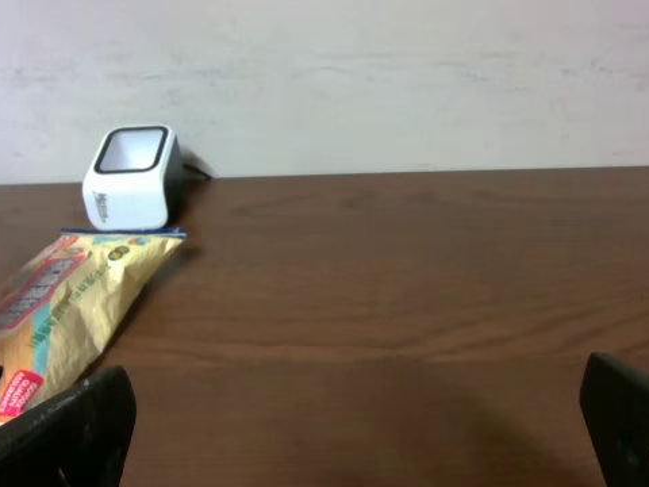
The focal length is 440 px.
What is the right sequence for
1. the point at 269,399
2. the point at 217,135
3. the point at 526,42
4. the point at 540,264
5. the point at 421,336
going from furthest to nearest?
the point at 217,135 → the point at 526,42 → the point at 540,264 → the point at 421,336 → the point at 269,399

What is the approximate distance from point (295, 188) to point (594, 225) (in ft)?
1.17

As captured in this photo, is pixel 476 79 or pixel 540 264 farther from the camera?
pixel 476 79

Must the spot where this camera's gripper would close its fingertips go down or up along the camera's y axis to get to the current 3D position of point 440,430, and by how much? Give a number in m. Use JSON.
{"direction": "down", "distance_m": 0.080}

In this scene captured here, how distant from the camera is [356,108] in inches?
22.34

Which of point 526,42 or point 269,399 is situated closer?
point 269,399

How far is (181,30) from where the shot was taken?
1.745 feet

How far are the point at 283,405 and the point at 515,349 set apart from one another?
0.17 m

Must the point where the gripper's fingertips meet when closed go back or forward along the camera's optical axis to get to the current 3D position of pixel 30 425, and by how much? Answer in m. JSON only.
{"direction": "back", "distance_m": 0.023}

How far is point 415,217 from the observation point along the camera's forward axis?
19.51 inches

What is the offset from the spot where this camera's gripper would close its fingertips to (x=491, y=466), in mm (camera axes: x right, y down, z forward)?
(90, 92, 148)

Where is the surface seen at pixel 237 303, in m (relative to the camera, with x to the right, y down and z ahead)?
(-0.074, 0.052, 0.384)

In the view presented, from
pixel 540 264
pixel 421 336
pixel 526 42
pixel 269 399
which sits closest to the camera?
pixel 269 399

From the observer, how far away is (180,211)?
54.6cm

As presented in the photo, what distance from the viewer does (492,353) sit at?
12.33 inches

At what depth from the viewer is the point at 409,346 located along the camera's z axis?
32.5cm

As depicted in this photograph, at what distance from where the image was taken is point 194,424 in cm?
28.3

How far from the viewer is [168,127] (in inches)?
21.22

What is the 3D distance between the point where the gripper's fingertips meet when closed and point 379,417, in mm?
198

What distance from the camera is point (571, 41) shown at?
20.13 inches

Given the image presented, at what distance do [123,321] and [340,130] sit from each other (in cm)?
35.4

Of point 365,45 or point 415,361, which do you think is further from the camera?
point 365,45

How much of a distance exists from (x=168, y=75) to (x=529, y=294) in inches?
19.30

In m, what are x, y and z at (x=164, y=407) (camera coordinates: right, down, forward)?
(-0.105, 0.109, 0.296)

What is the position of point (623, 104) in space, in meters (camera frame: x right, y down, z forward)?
(0.390, -0.181, 0.544)

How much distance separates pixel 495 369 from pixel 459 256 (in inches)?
5.71
